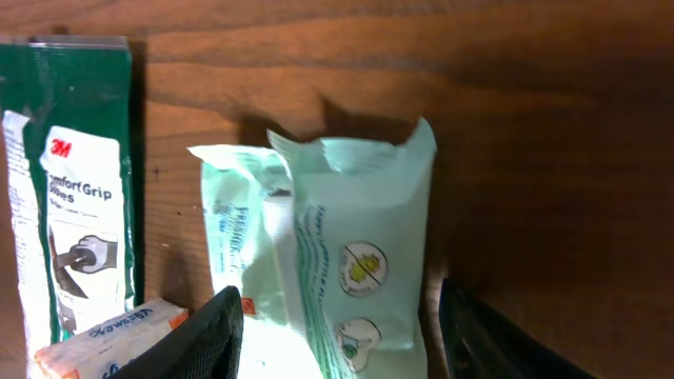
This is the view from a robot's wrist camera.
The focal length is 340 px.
tool tip to the packet at (64, 72) ... 0.186 m
